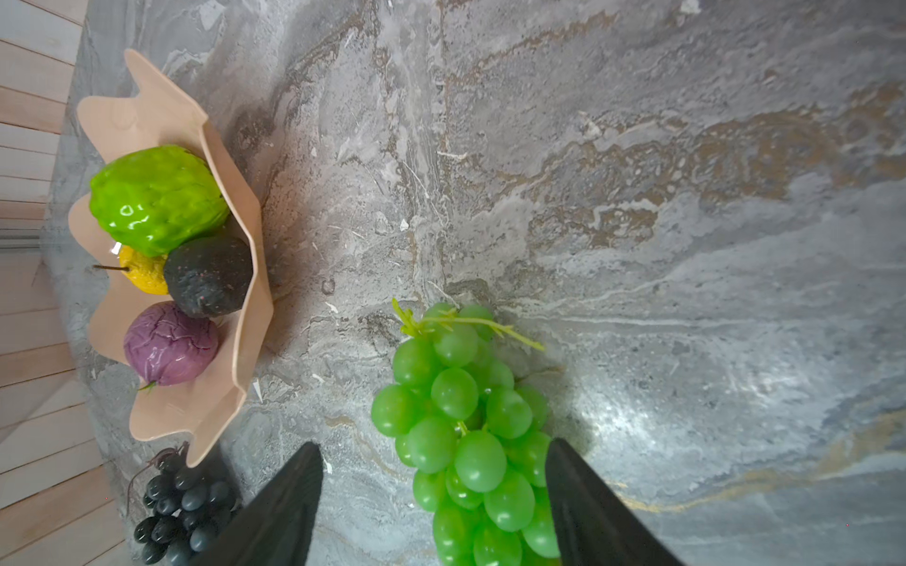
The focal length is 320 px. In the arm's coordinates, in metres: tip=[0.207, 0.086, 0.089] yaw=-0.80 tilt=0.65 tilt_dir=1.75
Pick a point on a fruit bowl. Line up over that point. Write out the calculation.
Fruit bowl: pixel (155, 119)
Spot straight below the gripper: (465, 415)
Gap right in the image: about -0.247 m
Gap up in the image: about 0.140 m
Image right, in the arm's axes = (cos(yaw), sin(yaw)) = (cos(-0.80), sin(-0.80)) = (0.697, -0.717)
Image up, in the arm's axes = (-sin(yaw), cos(yaw)) = (0.717, 0.697)
Move = gap right * image right + gap up * image up = -0.247 * (0.697, -0.717) + 0.140 * (0.717, 0.697) = (-0.072, 0.275) m
Target = tip + move = (0.207, 0.086) + (-0.072, 0.275) = (0.135, 0.361) m
Distance to move = sqrt((-0.072)^2 + 0.275^2) = 0.284 m
Already lined up (within 0.02 m)? 0.284 >= 0.02, so no
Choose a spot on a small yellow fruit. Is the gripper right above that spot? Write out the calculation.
Small yellow fruit: pixel (146, 268)
Spot straight below the gripper: (465, 415)
Gap right in the image: about -0.257 m
Gap up in the image: about 0.039 m
Image right, in the arm's axes = (cos(yaw), sin(yaw)) = (cos(-0.80), sin(-0.80)) = (0.697, -0.717)
Image up, in the arm's axes = (-sin(yaw), cos(yaw)) = (0.717, 0.697)
Move = gap right * image right + gap up * image up = -0.257 * (0.697, -0.717) + 0.039 * (0.717, 0.697) = (-0.151, 0.211) m
Target = tip + move = (0.207, 0.086) + (-0.151, 0.211) = (0.056, 0.297) m
Distance to move = sqrt((-0.151)^2 + 0.211^2) = 0.259 m
Lined up (within 0.02 m)? 0.259 >= 0.02, so no
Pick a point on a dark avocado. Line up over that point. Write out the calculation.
Dark avocado: pixel (209, 266)
Spot straight below the gripper: (465, 415)
Gap right in the image: about -0.175 m
Gap up in the image: about 0.044 m
Image right, in the arm's axes = (cos(yaw), sin(yaw)) = (cos(-0.80), sin(-0.80)) = (0.697, -0.717)
Image up, in the arm's axes = (-sin(yaw), cos(yaw)) = (0.717, 0.697)
Move = gap right * image right + gap up * image up = -0.175 * (0.697, -0.717) + 0.044 * (0.717, 0.697) = (-0.090, 0.156) m
Target = tip + move = (0.207, 0.086) + (-0.090, 0.156) = (0.117, 0.242) m
Distance to move = sqrt((-0.090)^2 + 0.156^2) = 0.180 m
Already lined up (within 0.02 m)? 0.180 >= 0.02, so no
